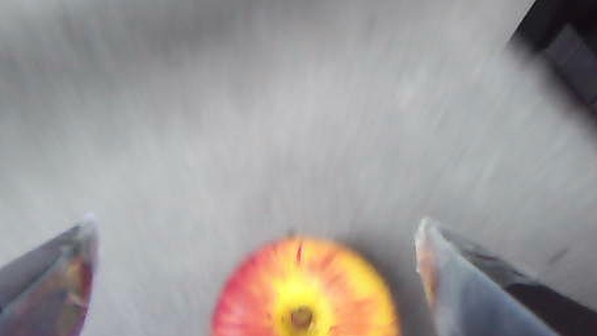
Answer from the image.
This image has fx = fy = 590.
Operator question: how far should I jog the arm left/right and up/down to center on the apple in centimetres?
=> right by 1.5 cm, then down by 6.3 cm
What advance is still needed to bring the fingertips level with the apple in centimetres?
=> 5.1 cm
